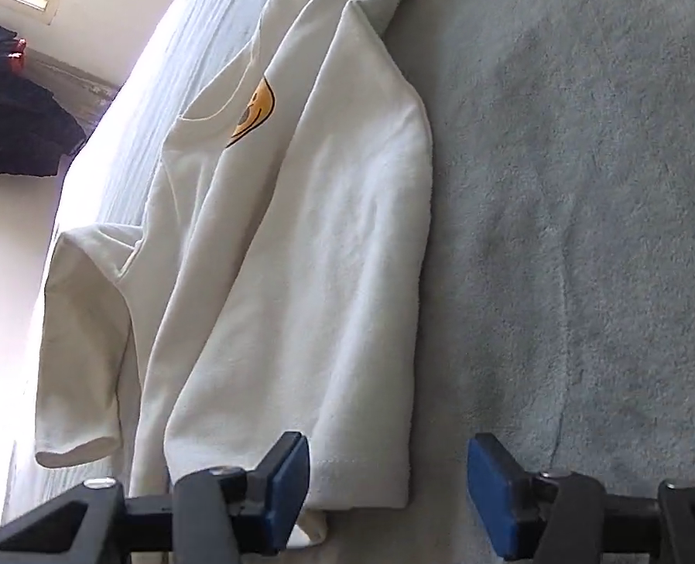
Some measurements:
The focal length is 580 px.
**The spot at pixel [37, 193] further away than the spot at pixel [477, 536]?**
Yes.

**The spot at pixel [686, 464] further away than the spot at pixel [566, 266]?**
No.

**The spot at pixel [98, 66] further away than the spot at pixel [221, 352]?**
Yes.

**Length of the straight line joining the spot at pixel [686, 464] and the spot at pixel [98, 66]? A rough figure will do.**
Approx. 291 cm.

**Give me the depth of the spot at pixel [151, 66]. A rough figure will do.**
Approx. 118 cm.

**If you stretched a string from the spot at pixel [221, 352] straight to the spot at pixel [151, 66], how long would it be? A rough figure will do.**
Approx. 111 cm.

